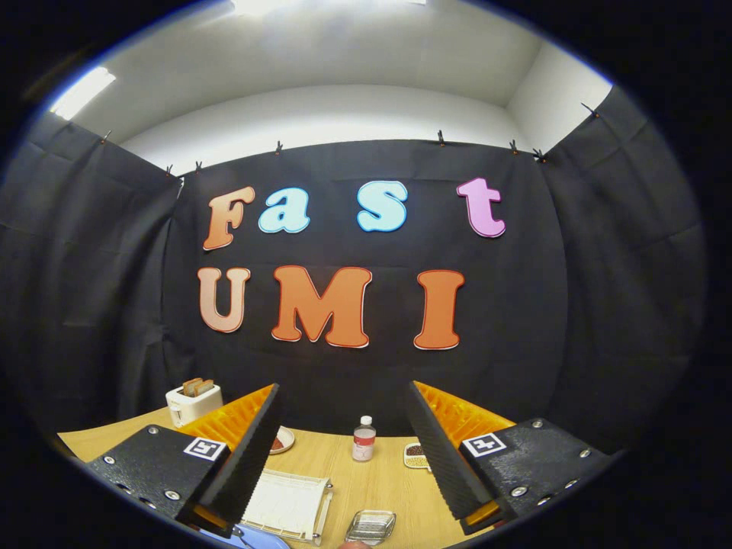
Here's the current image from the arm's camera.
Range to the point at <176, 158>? 108.7 cm
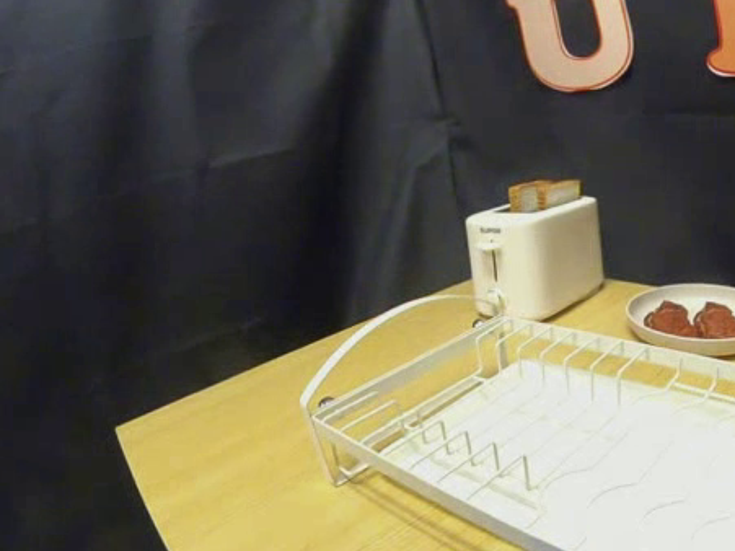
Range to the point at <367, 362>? 66.6 cm
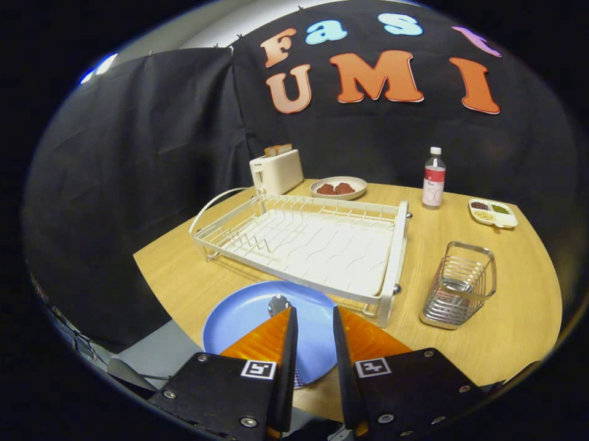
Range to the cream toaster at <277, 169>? 66.2 cm
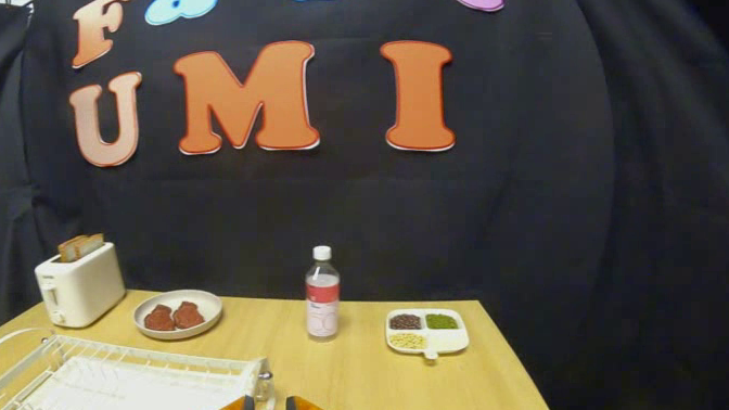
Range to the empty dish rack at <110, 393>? 33.7 cm
